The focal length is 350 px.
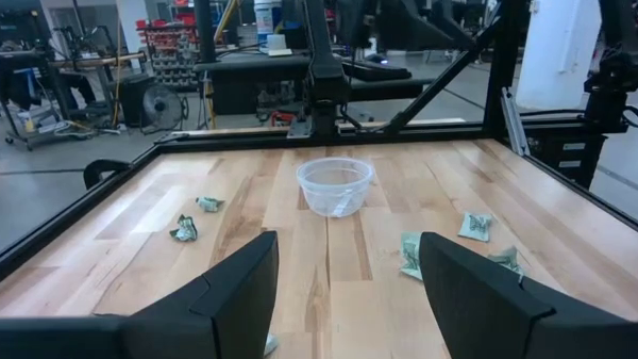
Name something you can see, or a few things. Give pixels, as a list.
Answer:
- bowl (334, 185)

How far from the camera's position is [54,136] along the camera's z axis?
348.5 centimetres

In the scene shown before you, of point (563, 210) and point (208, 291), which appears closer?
point (208, 291)

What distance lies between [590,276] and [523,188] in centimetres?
20.6

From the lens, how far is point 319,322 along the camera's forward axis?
308 millimetres

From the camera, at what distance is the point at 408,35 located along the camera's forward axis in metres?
0.396

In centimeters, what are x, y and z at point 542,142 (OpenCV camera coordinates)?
(49.6, -8.2, 76.0)

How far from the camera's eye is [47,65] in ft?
11.233

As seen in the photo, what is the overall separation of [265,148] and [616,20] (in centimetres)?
72.5

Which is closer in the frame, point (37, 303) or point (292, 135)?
point (37, 303)

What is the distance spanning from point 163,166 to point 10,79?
3.871 m

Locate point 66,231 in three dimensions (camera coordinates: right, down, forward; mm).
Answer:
(-340, 70, 457)

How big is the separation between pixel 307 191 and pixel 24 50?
14.080 feet

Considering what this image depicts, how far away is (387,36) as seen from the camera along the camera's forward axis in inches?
15.97

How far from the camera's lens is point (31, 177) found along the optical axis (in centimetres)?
273.4

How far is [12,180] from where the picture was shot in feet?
8.859

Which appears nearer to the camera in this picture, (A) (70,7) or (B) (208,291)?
(B) (208,291)

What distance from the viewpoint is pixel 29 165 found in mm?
2976
